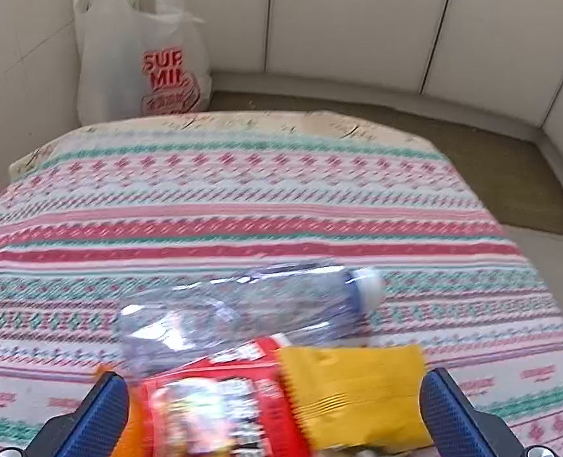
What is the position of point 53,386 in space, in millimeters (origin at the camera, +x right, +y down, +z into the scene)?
(-159, 106, 228)

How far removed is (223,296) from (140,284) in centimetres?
8.8

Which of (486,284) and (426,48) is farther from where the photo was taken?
(426,48)

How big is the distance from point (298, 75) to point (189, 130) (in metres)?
0.585

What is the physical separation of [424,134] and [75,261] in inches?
34.92

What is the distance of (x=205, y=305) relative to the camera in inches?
9.44

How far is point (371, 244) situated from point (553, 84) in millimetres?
933

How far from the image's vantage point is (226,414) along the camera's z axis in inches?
6.41

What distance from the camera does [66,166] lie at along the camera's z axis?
392 millimetres

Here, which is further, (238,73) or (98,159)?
(238,73)

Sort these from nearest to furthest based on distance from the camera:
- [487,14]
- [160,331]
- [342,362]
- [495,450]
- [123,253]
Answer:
[495,450], [342,362], [160,331], [123,253], [487,14]

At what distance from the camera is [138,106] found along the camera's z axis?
0.745 metres

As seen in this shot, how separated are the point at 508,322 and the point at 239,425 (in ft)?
0.825

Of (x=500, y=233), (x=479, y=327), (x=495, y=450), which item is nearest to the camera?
(x=495, y=450)

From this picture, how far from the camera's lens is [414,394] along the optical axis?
217 millimetres

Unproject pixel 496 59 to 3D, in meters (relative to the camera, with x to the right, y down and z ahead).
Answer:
(0.539, -0.440, 0.840)

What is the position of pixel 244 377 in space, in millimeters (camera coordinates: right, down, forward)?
(-18, 71, 181)

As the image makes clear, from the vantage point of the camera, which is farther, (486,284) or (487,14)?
(487,14)

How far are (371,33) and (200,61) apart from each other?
0.395m

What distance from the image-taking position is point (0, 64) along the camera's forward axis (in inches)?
18.85

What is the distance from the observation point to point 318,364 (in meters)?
0.193

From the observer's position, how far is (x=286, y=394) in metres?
0.177

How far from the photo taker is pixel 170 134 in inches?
17.10
